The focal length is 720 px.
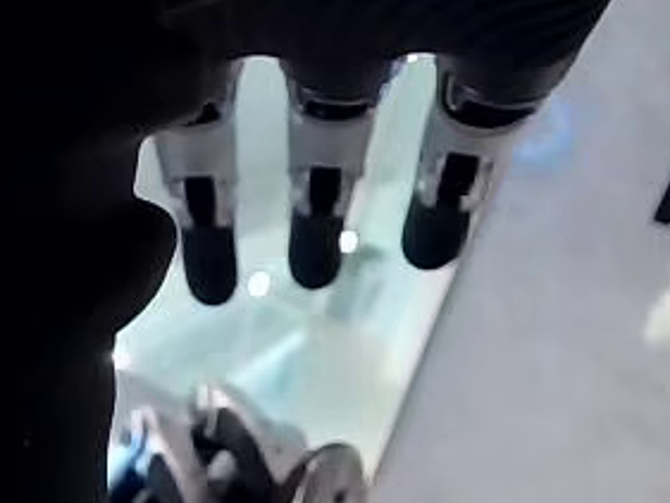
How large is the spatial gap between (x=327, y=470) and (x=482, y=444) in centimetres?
62.3

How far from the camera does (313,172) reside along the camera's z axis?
155 millimetres

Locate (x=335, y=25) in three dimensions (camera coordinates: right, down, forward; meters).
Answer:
(0.000, -0.023, 0.079)

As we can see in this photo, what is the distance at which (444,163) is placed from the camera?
0.146m

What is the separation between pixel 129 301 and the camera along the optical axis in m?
0.062

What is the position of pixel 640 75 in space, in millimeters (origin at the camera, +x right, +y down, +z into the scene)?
(237, -134, 611)

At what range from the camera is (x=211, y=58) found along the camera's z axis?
6.6cm

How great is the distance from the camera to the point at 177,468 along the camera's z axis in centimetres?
16.9

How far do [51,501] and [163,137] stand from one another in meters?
0.088

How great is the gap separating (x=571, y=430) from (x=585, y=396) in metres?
0.038

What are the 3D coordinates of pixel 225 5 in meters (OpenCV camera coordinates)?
(-0.010, -0.022, 0.070)

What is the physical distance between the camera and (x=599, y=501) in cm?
69.3

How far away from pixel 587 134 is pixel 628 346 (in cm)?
18.7

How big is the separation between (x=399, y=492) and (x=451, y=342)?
0.202 meters

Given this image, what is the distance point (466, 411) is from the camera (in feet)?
2.451

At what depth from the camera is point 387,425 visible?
0.796 metres

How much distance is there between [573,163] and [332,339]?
1.025 ft

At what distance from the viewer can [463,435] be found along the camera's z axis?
2.467 feet
